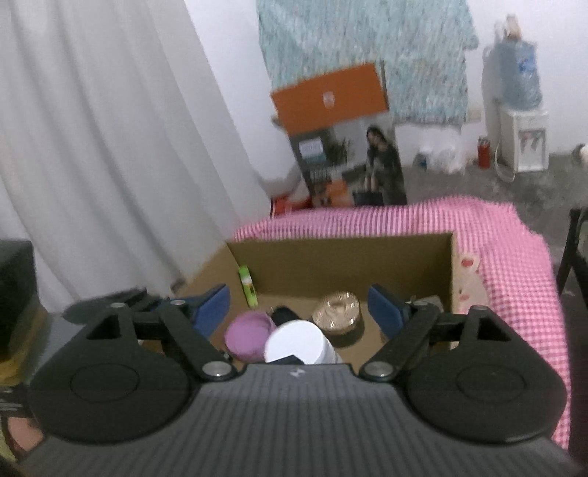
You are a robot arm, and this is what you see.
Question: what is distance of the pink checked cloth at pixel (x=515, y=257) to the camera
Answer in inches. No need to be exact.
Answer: Its depth is about 13 in.

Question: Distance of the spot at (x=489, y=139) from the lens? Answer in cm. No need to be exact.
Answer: I'd say 137 cm.

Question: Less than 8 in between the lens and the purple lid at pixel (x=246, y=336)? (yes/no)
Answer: no

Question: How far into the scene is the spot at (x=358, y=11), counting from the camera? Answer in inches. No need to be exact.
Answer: 49 in.

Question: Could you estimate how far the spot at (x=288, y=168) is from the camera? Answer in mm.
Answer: The spot at (x=288, y=168) sits about 1846 mm away.

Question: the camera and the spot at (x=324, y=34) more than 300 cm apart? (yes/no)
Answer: no

